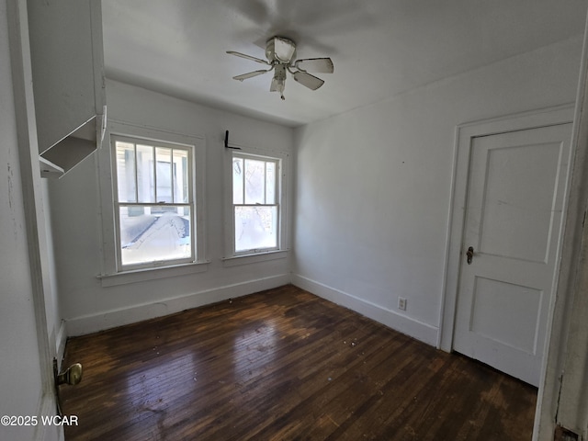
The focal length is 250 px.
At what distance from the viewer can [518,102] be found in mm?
1861

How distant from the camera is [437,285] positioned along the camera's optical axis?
2.36 meters

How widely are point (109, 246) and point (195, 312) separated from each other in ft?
3.86

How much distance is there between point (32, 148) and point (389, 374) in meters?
2.43

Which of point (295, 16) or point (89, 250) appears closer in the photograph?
point (295, 16)

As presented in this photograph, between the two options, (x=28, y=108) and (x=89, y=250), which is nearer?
(x=28, y=108)

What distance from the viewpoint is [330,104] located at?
9.34 ft

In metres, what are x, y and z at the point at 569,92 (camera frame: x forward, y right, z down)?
(1.66, 1.85, -0.86)

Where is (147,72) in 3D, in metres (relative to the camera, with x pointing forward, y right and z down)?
(2.22, -1.32, -1.33)

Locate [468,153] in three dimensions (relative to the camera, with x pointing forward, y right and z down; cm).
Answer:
(212, 149, -57)

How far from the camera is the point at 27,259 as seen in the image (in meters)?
0.52

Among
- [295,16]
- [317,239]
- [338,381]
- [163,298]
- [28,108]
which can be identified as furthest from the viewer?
[317,239]

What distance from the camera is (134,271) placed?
2672 millimetres

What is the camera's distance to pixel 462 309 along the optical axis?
2.21m

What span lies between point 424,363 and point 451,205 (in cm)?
140

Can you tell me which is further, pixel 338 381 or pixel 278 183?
pixel 278 183

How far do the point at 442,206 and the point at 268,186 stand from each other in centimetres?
230

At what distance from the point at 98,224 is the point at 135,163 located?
0.72m

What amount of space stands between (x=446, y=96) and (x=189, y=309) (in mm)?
3538

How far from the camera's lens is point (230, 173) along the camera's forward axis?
324 centimetres

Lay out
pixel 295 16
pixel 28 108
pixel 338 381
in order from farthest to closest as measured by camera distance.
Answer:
1. pixel 338 381
2. pixel 295 16
3. pixel 28 108

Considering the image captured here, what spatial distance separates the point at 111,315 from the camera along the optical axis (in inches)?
101

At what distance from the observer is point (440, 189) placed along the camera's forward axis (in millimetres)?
2301
